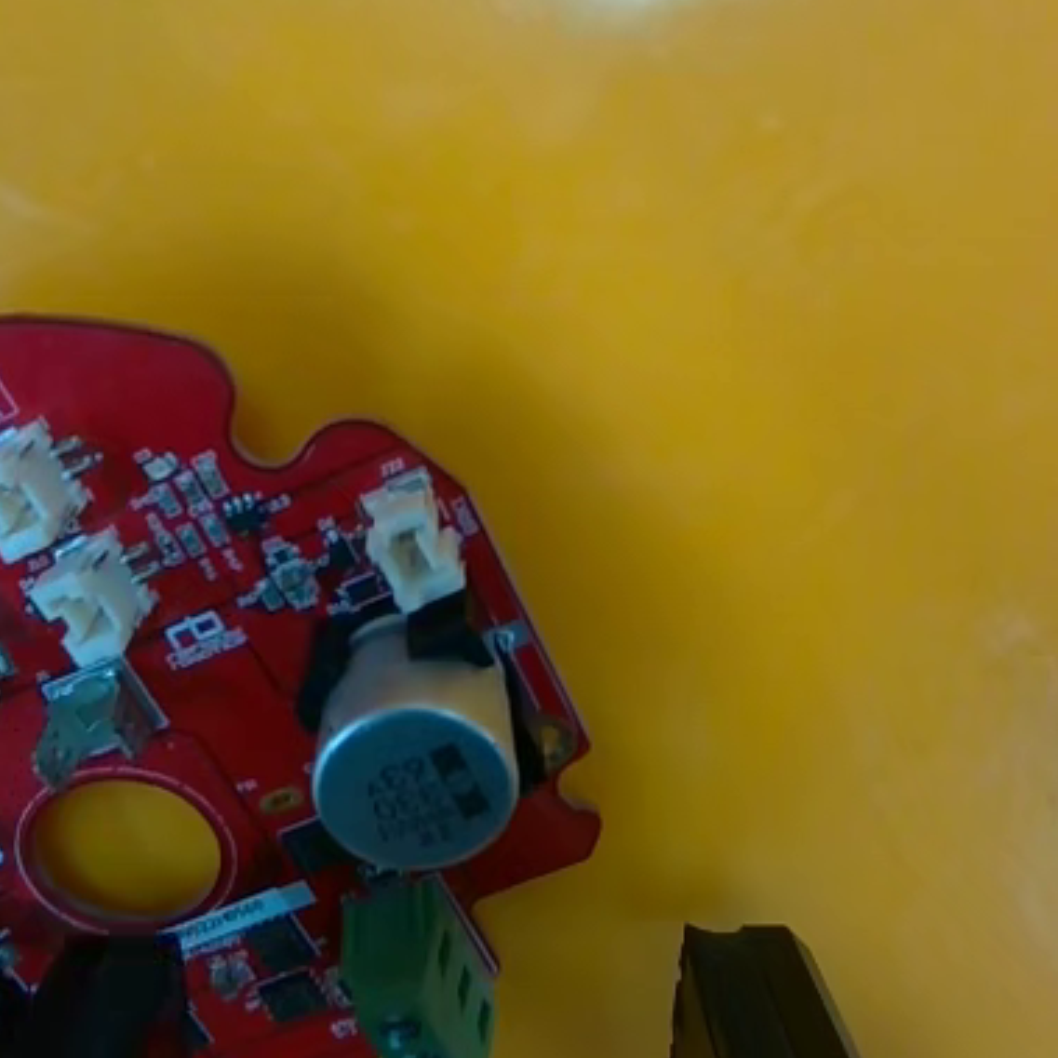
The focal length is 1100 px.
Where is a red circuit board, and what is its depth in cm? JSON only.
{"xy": [152, 439], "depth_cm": 9.0}
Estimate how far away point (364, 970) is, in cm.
10.1
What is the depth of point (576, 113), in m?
0.094
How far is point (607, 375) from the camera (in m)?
0.100
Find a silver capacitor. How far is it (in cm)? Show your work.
Position in the image: (397, 763)
Edges: (373, 864), (461, 662)
Size in pixels = √((461 - 373)² + (864 - 662)²) = 220 px
True size ≈ 1.7 cm
Depth = focal length · true size / size in pixels = 1100 · 1.7 / 220 = 8.5 cm
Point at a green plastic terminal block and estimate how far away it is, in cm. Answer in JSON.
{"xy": [411, 972], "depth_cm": 9.9}
